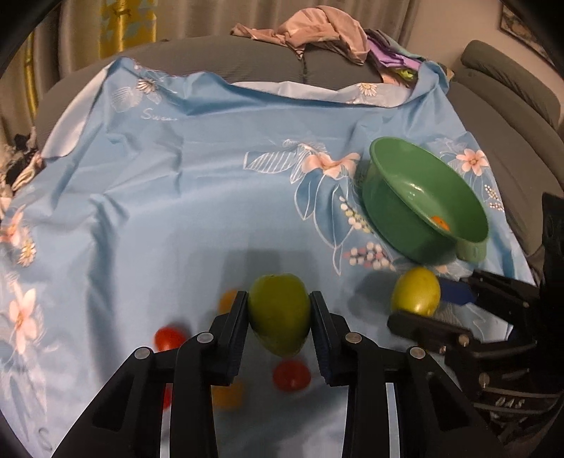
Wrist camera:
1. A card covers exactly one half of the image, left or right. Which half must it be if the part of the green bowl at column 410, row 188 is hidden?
right
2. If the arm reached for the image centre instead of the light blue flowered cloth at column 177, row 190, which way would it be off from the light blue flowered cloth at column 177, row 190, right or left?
right
